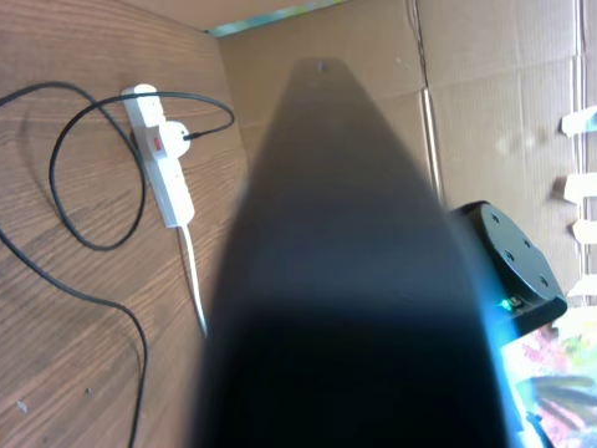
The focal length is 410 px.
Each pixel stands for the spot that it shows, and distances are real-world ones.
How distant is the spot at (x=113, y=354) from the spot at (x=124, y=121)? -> 305 mm
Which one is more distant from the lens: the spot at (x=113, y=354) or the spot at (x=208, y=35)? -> The spot at (x=208, y=35)
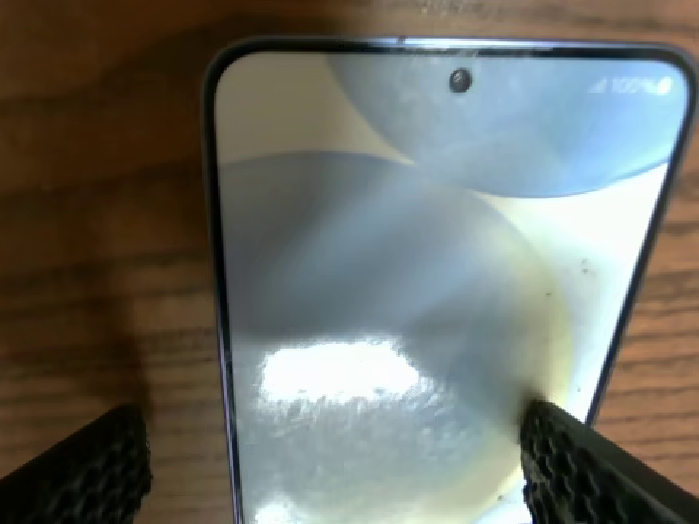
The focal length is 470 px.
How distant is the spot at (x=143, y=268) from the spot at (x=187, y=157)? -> 23 mm
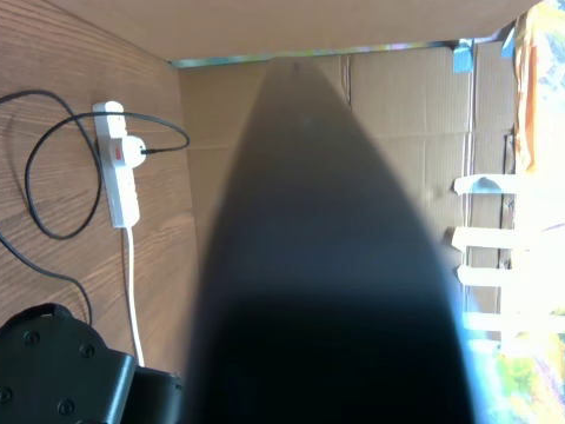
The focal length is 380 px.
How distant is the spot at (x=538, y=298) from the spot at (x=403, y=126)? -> 608 mm
